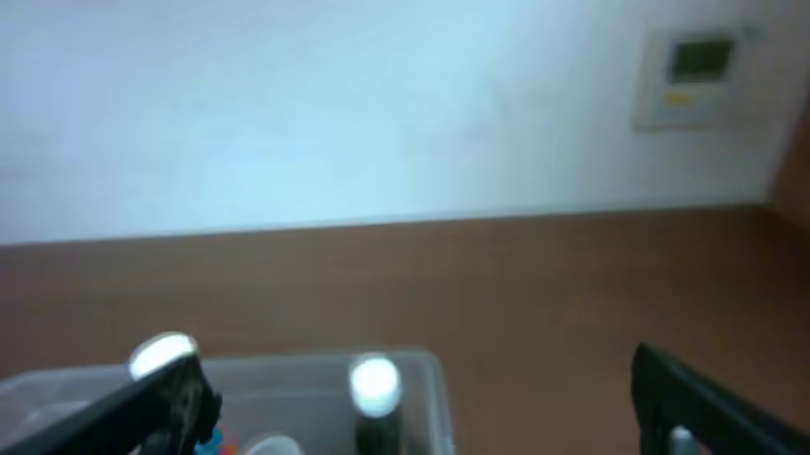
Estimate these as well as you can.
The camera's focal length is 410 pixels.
Input: how far is the container at x=285, y=392 in front of gripper along the direction its pointing
Output: 16.5 cm
Input: What forward distance along the gripper's pointing direction separates the fingertips from the dark bottle?
Output: 11.9 cm
Input: how far left-right is the dark bottle relative to the hand
Output: left: 1.7 cm
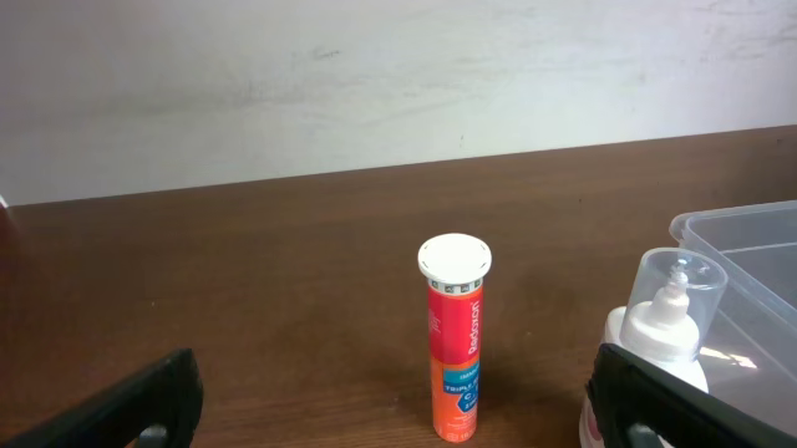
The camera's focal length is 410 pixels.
Input: how far is the white bottle in front of gripper along the direction its pointing
Output: 7.5 cm
Input: What forward distance along the gripper's pointing direction separates the fingertips from the container at x=742, y=235?
Output: 16.6 cm
Input: how far left-right is the white bottle relative to the hand
Output: right: 12.1 cm
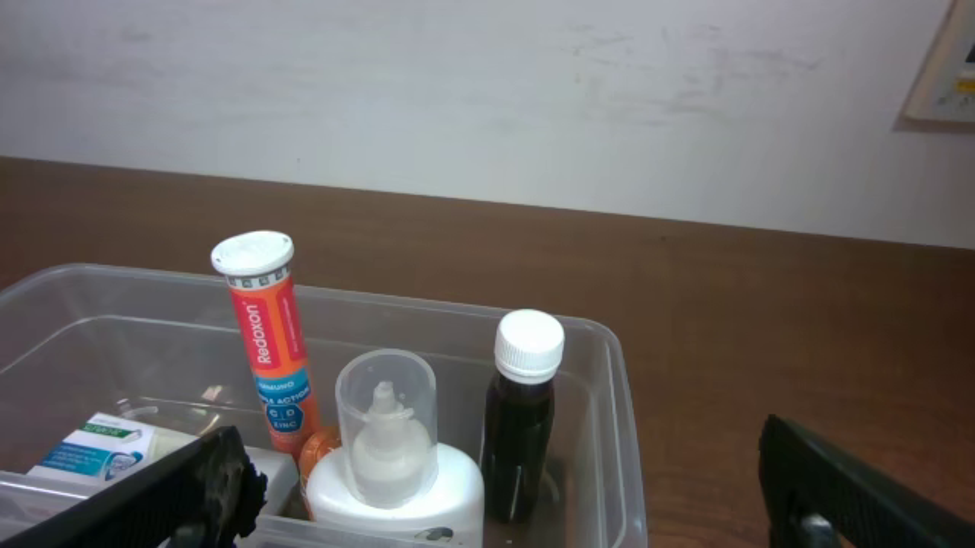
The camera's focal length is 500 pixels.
Input: how far is the white bottle at x=393, y=486 in front of gripper along the direction its pointing
Output: 4.8 cm
Input: What forward distance along the gripper's pointing direction separates the fingertips from the dark bottle at x=520, y=410?
Output: 10.8 cm
Input: how far left-right is the dark bottle at x=520, y=410 relative to the hand
Output: right: 1.6 cm
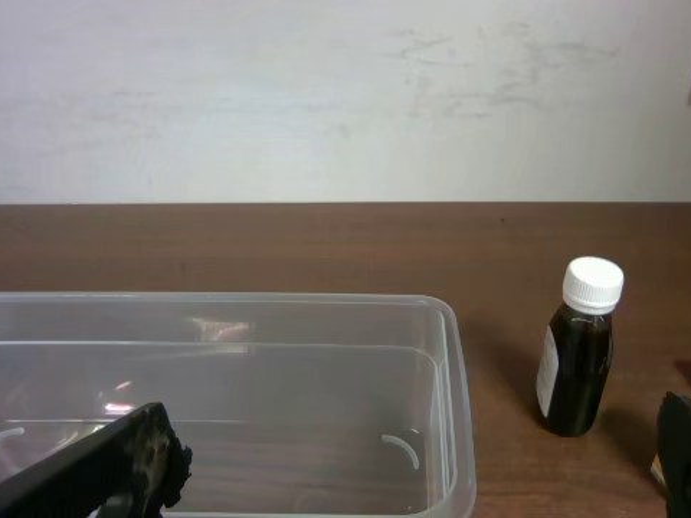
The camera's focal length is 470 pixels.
Input: how far is the container at x=308, y=383 in front of gripper along the direction its pointing
Output: 16.1 cm
Input: What forward distance along the gripper's pointing direction separates the fingertips from the dark bottle?
Output: 15.2 cm
Input: how far left-right is the dark bottle relative to the hand
Output: right: 10.3 cm
